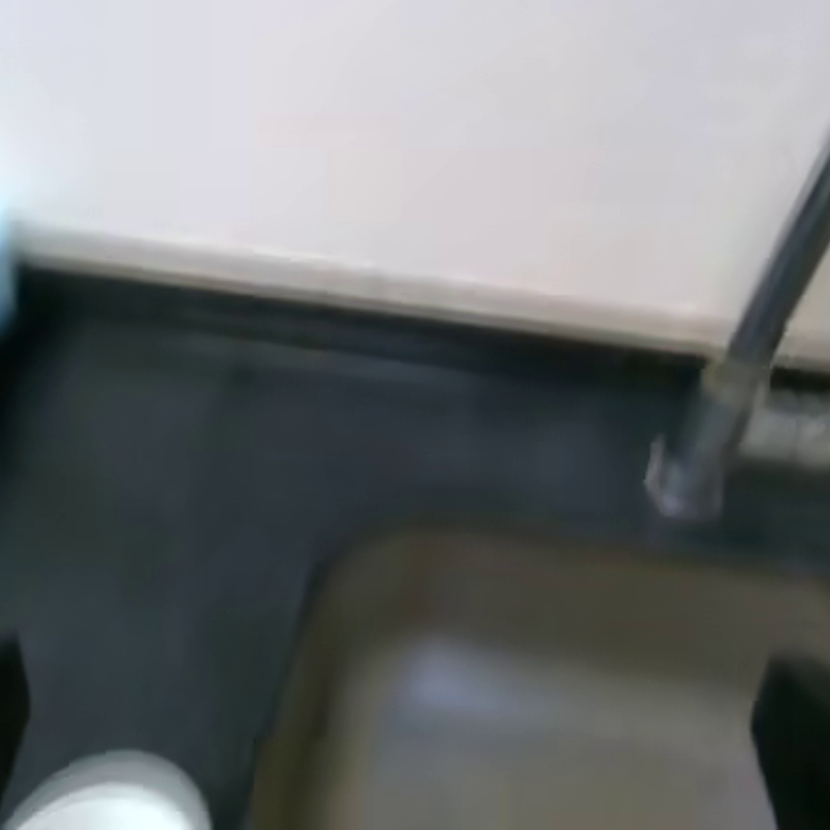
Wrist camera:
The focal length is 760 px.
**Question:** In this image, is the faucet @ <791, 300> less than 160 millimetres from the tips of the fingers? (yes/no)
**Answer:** no

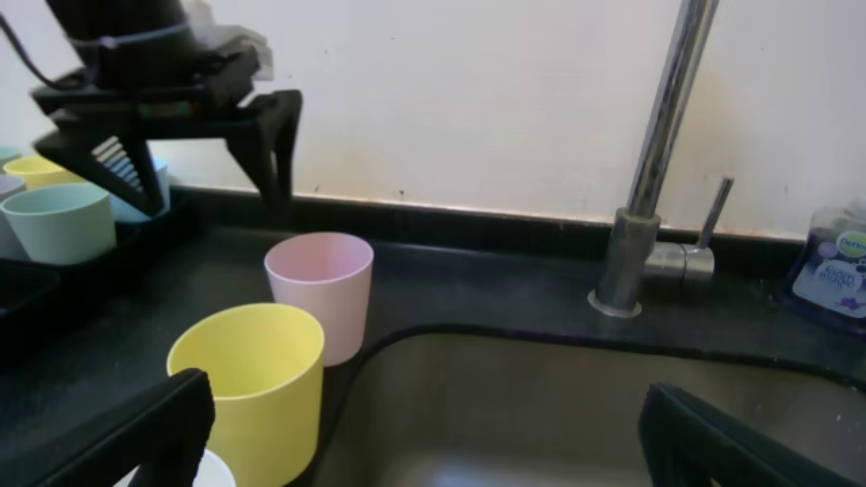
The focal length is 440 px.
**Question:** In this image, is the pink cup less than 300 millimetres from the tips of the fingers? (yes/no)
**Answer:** yes

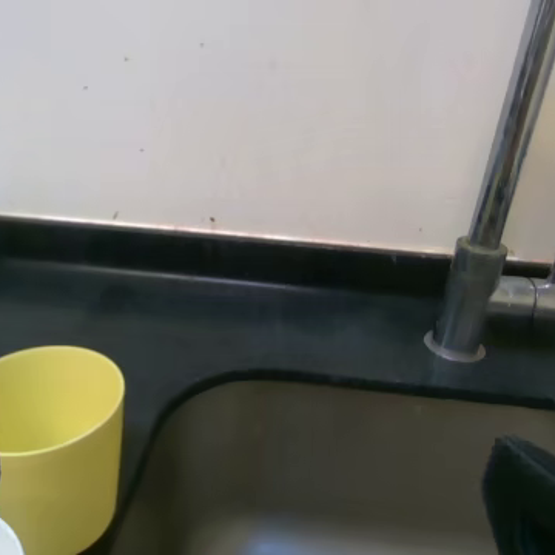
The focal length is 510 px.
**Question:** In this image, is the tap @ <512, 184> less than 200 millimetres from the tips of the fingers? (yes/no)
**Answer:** no

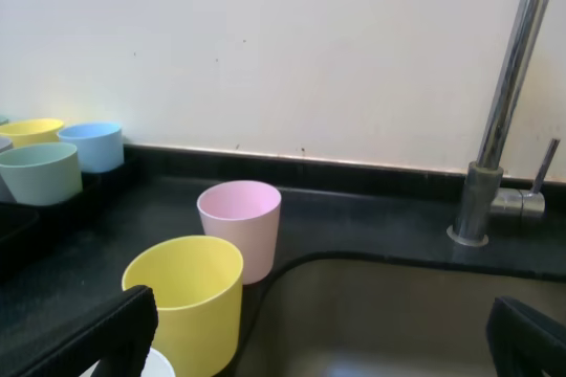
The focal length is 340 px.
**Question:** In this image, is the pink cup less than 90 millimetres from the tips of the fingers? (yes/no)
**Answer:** no

